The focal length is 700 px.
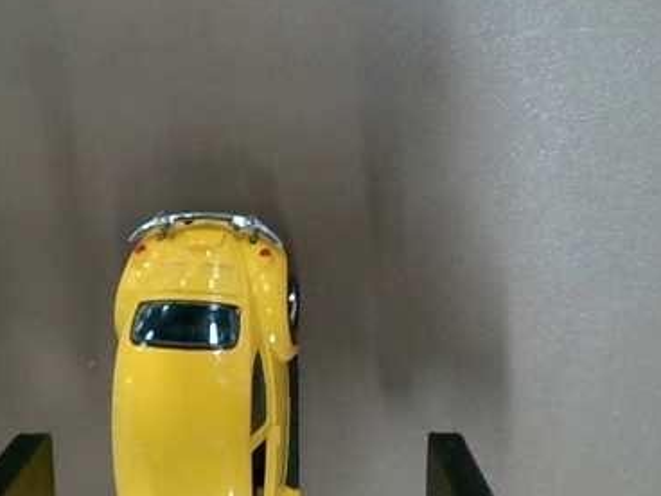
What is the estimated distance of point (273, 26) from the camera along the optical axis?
17.5cm

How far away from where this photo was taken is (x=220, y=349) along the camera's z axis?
0.162 meters

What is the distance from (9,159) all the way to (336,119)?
9.3 centimetres

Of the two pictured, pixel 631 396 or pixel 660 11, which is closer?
pixel 660 11

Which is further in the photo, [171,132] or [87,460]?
[87,460]

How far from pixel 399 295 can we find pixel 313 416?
0.140ft

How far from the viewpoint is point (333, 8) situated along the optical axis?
0.173 metres

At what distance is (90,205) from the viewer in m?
0.190

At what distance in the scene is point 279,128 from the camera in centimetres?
18.1

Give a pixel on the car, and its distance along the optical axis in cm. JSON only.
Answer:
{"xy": [203, 407], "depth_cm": 16.2}

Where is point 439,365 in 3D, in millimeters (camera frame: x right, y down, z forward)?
(29, 31, 192)

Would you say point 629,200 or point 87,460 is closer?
point 629,200

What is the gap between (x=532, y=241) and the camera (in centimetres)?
18.2

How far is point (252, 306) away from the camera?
0.167m

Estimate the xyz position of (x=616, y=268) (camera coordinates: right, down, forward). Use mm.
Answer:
(72, 5, 182)

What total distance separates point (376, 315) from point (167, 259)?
0.190ft

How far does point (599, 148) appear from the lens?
0.176 metres

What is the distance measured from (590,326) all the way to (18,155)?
16.1 cm
